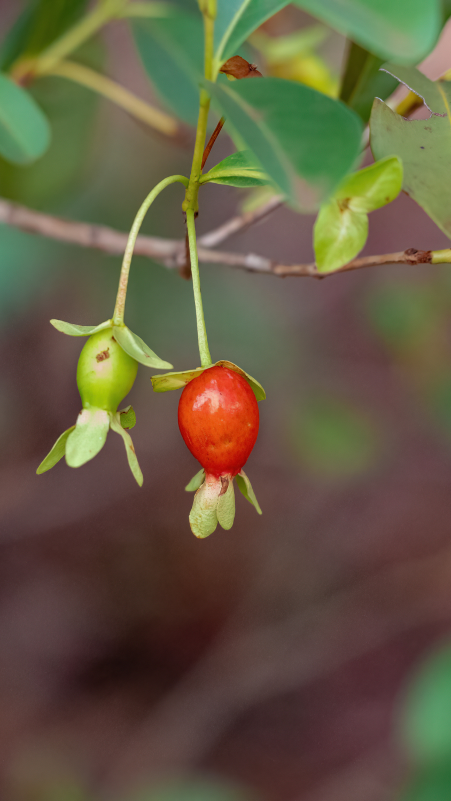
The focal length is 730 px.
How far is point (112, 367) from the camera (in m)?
0.116
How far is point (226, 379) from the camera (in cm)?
11.7
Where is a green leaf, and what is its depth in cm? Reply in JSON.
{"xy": [292, 134], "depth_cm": 9.4}
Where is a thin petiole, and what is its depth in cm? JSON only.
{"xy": [132, 241], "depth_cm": 11.7}
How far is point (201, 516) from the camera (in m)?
0.120
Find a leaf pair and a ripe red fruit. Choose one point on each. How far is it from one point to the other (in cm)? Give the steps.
Leaf pair: pixel (121, 339), depth ≈ 11.5 cm
Ripe red fruit: pixel (219, 419), depth ≈ 11.4 cm
Offset in the image plane ≈ 2.0 cm
Depth offset = 11.5 − 11.4 = 0.1 cm
Straight-line distance = √(offset in the image plane² + depth offset²) = √(2.0² + 0.1²) = 2.0 cm
